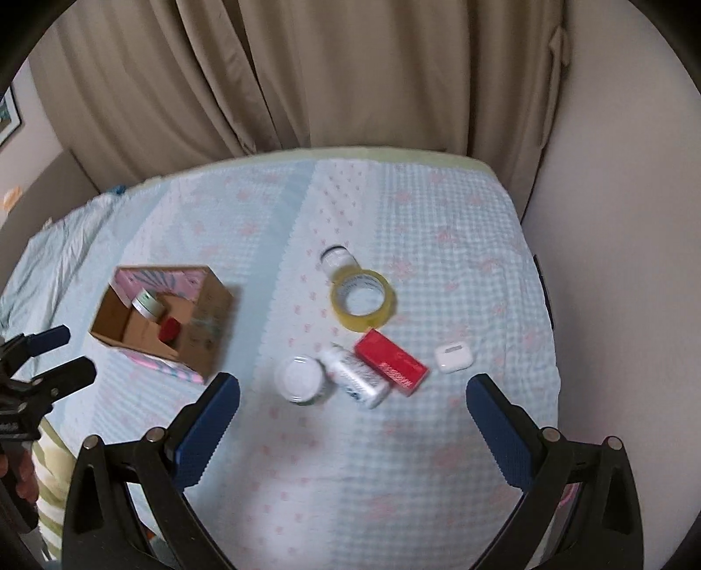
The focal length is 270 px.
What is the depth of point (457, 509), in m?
0.25
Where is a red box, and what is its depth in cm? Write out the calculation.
Pixel: (391, 362)
Endpoints: (361, 338), (420, 384)
Span in the image = sqrt((420 - 361)^2 + (384 - 338)^2) = 75 px
True span: about 10.1 cm
Distance from the camera = focal length * true span / span in the image = 270 * 10.1 / 75 = 36.4 cm
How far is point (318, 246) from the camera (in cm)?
50.8
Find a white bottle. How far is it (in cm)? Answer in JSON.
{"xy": [356, 377], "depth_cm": 34.0}
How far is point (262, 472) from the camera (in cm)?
31.0
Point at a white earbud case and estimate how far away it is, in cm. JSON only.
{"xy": [454, 358], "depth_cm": 35.7}
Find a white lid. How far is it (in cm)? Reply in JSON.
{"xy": [300, 379], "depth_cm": 34.5}
